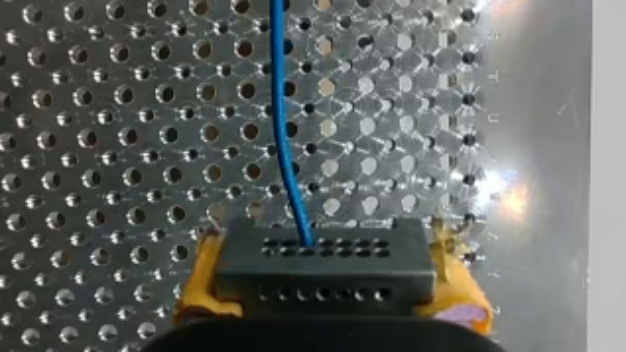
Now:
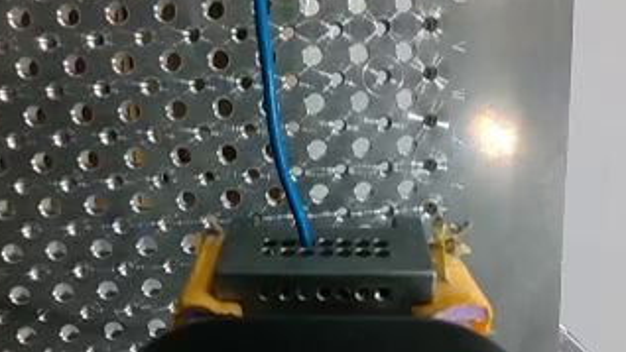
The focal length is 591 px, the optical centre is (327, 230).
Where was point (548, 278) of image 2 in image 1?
out of view
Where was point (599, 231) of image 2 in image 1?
[619, 312]
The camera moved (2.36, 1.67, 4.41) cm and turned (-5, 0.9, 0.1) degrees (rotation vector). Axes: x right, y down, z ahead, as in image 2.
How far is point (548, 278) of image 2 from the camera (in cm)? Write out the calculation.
In image 1: out of view, so can't triangulate
Depth by eye ≈ 29.6 cm
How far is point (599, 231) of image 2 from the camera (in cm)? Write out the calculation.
In image 1: (619, 312)
Lens distortion: small
With the camera's turn undone = (619, 312) rotated by (5, -0.9, -0.1) degrees = (605, 259)
Shift in y = 259 - 231 = 28 px
Pixels from centre = 259 - 230 = 29 px
Depth = (focal length * move down - pixels from centre * move ahead) / shift = (591 * 1.67 - 29 * 4.41) / 28 = (986.97 - 127.89) / 28 = 859.08 / 28 = 30.7 cm
